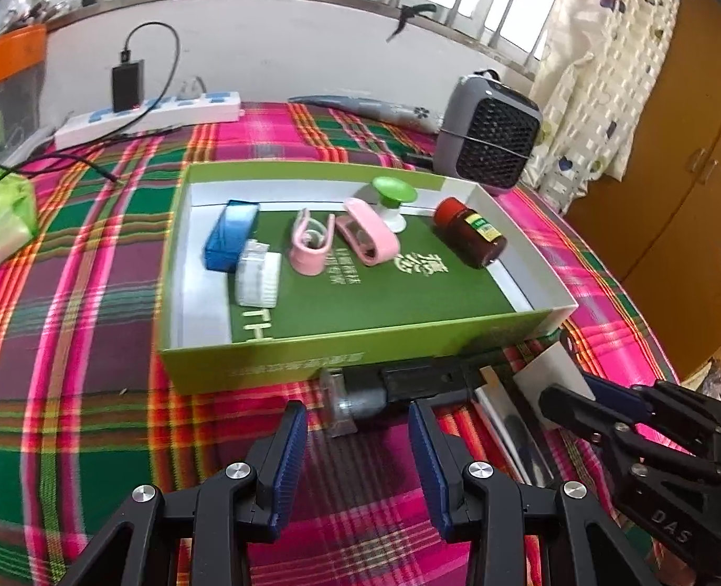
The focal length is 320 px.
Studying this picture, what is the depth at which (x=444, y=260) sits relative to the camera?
0.229 metres

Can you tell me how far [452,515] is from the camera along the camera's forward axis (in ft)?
0.202

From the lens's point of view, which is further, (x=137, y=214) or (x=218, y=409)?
(x=137, y=214)

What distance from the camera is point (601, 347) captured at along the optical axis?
223 mm

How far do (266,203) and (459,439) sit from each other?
19.7 centimetres

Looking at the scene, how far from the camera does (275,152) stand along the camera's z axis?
28.5cm

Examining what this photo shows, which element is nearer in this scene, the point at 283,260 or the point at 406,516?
the point at 406,516

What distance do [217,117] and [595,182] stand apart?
108.8cm

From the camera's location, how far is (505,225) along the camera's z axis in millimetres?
246

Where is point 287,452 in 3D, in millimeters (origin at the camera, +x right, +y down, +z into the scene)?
(-21, 45, 83)

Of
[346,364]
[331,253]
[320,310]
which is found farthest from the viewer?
[331,253]

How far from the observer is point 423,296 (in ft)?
0.647

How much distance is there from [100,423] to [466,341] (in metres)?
0.182

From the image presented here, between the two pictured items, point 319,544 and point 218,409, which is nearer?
point 319,544

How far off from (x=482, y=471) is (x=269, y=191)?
0.692 feet

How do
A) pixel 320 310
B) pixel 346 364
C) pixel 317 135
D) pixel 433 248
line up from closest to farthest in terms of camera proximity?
pixel 346 364 < pixel 320 310 < pixel 433 248 < pixel 317 135

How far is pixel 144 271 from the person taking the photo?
0.157 metres

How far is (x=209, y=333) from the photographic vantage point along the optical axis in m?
0.140

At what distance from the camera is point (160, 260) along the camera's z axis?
16.5cm

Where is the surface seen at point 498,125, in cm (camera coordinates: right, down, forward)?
(14.4, -17.9, 28.5)

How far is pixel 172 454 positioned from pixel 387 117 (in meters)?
0.497

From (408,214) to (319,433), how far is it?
19.1cm

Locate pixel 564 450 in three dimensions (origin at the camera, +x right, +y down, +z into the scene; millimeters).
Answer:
(122, 89, 147)
